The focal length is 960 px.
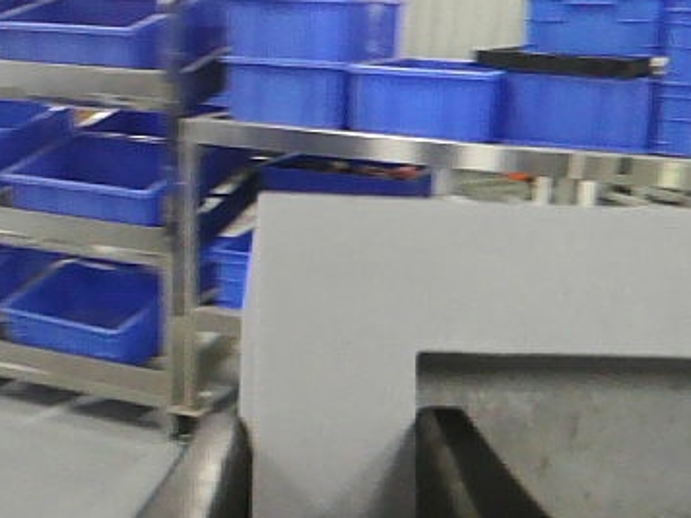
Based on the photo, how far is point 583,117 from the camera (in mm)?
2200

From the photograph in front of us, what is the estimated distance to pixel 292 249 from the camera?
12.7 cm

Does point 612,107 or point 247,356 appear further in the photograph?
point 612,107

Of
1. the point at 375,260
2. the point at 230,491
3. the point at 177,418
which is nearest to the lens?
the point at 230,491

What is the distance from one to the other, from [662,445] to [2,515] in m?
2.314

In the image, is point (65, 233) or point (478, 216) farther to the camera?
point (65, 233)

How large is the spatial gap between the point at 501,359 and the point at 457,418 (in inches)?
0.81

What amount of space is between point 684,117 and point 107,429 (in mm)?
1709

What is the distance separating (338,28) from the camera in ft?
7.506

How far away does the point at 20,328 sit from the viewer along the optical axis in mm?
2791

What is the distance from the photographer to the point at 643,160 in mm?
2015

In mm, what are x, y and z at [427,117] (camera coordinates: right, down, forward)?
(191, -328, 2218)

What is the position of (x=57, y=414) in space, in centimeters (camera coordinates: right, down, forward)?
(-82.8, 44.7, 276.8)

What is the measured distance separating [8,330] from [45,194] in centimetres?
46.7

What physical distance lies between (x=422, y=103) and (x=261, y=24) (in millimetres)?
472

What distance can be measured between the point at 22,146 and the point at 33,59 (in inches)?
14.94

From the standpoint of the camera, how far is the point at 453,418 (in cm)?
12.1

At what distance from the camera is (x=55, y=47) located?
255.1 centimetres

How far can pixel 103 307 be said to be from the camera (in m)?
3.014

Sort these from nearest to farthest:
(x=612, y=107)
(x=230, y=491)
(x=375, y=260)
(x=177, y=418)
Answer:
(x=230, y=491)
(x=375, y=260)
(x=612, y=107)
(x=177, y=418)

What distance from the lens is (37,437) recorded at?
262.2 cm

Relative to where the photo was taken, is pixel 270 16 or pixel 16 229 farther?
pixel 16 229

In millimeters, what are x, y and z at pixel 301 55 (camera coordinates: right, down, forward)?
(-107, -499, 2342)
